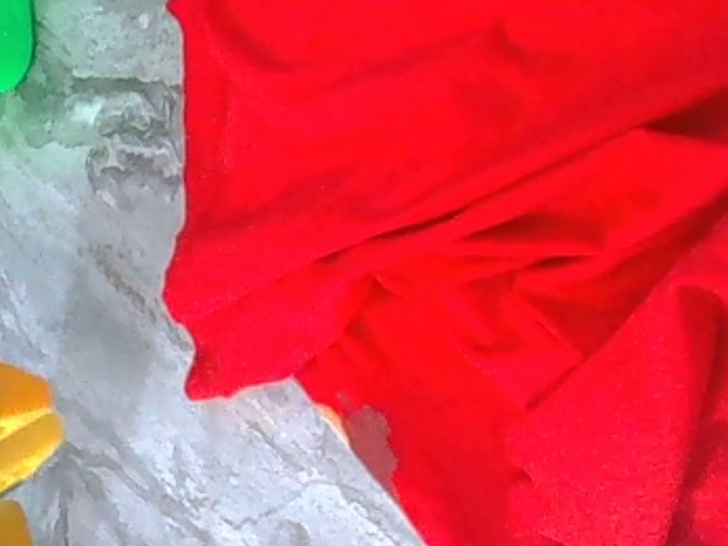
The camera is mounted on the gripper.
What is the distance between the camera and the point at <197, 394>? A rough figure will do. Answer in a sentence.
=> The distance from the camera to the point at <197, 394> is 44 centimetres.
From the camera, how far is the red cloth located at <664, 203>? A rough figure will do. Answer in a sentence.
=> As far as I can tell, the red cloth located at <664, 203> is 24 centimetres from the camera.
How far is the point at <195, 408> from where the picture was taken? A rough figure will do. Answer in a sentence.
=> The point at <195, 408> is at a depth of 48 centimetres.
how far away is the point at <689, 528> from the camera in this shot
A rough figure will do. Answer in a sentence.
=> The camera depth at the point at <689, 528> is 25 centimetres.
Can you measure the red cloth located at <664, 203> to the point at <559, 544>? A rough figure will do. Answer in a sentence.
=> Taking depth into account, the red cloth located at <664, 203> and the point at <559, 544> are 13 centimetres apart.
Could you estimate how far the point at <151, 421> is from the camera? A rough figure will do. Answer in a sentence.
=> The point at <151, 421> is at a depth of 51 centimetres.
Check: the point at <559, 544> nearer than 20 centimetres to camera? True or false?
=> False
